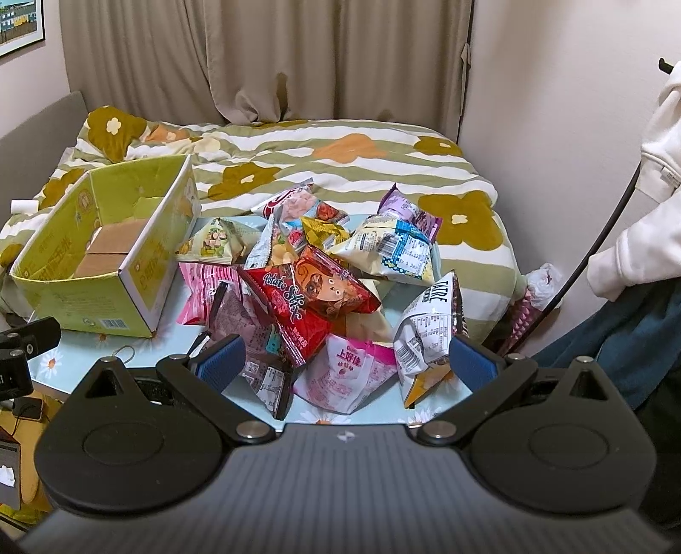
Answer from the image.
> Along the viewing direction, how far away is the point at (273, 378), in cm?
32.3 cm.
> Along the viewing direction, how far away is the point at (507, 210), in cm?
112.7 cm.
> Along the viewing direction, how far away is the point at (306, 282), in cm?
29.6 cm.
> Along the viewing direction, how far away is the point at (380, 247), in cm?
39.1 cm.
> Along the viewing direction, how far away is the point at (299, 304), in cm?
28.5 cm.
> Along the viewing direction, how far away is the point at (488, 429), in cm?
5.3 cm.
